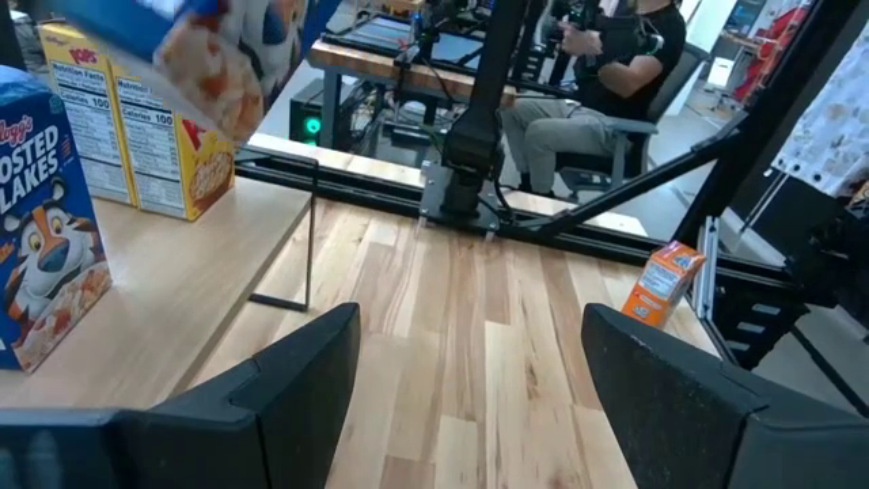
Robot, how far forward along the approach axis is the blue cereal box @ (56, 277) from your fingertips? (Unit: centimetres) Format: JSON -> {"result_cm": 10.2}
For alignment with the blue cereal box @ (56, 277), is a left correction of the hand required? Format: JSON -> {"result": true}
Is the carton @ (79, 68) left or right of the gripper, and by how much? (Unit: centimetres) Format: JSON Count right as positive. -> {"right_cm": -24.2}
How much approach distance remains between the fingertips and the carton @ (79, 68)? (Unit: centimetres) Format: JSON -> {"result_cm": 20.6}
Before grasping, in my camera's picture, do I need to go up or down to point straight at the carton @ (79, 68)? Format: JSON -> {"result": "up"}
